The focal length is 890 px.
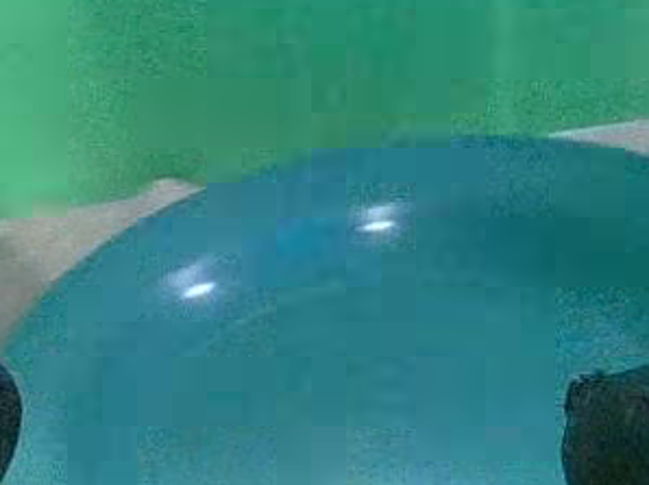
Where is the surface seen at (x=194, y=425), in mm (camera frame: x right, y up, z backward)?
(-36, -51, -243)

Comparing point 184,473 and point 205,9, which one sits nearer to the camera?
point 184,473

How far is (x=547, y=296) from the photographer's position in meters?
0.27

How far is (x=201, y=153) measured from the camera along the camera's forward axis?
38.1 centimetres

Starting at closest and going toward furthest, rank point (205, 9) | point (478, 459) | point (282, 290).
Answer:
point (478, 459) → point (282, 290) → point (205, 9)

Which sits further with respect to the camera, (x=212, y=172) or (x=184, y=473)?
(x=212, y=172)

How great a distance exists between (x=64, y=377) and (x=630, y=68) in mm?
246

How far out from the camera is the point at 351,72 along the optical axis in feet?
1.19

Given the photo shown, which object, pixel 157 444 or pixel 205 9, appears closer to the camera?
pixel 157 444

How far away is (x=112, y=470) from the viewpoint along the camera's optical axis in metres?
0.23

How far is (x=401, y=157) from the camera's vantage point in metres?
0.32

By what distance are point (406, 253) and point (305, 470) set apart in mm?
97

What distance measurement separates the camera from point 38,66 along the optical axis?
367mm

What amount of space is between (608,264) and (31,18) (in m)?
0.24

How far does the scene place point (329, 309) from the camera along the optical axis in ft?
0.92

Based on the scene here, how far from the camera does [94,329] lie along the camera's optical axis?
0.27m

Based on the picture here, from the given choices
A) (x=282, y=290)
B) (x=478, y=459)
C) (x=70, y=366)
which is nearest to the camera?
(x=478, y=459)

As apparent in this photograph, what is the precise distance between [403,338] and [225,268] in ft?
0.22

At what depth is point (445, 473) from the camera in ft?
0.70

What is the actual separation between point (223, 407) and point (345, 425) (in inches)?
1.46

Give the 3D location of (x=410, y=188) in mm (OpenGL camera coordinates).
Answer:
(28, 18, -309)

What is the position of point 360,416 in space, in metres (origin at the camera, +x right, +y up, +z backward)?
(0.009, -0.046, -0.236)

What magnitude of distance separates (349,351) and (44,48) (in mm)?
196
